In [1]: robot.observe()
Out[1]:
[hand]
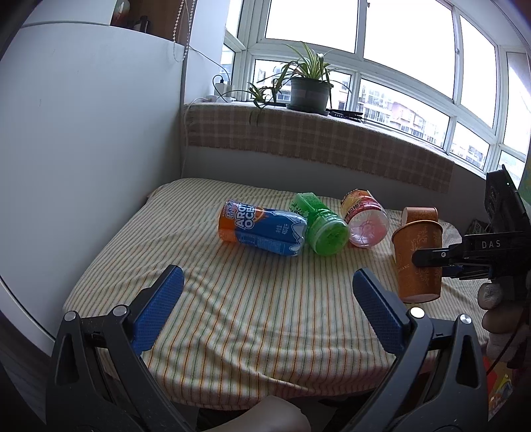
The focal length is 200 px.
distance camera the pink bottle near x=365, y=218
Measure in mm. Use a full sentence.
By my estimate, the pink bottle near x=365, y=218 is 313 mm from the camera.
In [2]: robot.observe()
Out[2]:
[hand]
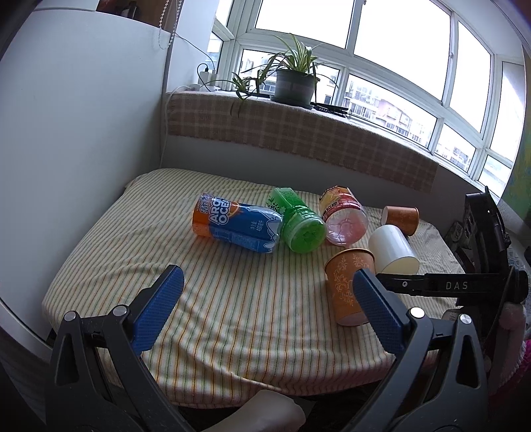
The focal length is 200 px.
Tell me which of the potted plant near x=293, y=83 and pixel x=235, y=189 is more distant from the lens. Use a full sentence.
As for the potted plant near x=293, y=83 and pixel x=235, y=189, the farther away is the potted plant near x=293, y=83.
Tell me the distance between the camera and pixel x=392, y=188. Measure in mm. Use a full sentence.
Measured from the camera, pixel x=392, y=188 is 587 mm away.
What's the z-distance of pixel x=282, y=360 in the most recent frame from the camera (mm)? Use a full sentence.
The camera is separated from pixel x=282, y=360 in the most recent frame by 168 mm.
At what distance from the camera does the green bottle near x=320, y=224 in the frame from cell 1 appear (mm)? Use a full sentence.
From the lens, the green bottle near x=320, y=224 in the frame from cell 1 is about 293 mm away.
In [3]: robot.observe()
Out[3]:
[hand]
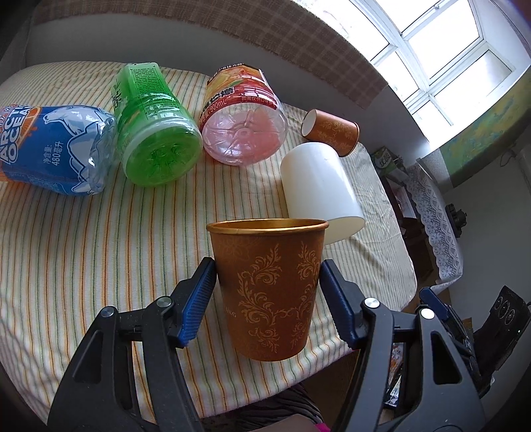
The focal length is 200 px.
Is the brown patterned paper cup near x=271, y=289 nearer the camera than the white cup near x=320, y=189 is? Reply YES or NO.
YES
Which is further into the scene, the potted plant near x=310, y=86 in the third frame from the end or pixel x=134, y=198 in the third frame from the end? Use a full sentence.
Depth comparison of the potted plant near x=310, y=86 in the third frame from the end and pixel x=134, y=198 in the third frame from the end: the farther is the potted plant near x=310, y=86 in the third frame from the end.
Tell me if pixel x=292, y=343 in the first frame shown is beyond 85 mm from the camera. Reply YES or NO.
YES
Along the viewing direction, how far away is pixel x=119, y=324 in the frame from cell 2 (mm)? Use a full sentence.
The depth of pixel x=119, y=324 in the frame from cell 2 is 54 mm.
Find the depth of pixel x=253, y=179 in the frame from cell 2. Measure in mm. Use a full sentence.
The distance between the camera and pixel x=253, y=179 in the frame from cell 2 comes out to 604 mm.
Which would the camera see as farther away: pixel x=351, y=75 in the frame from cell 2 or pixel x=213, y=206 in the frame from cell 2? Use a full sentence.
Comparing pixel x=351, y=75 in the frame from cell 2 with pixel x=213, y=206 in the frame from cell 2, the object at greater depth is pixel x=351, y=75 in the frame from cell 2.
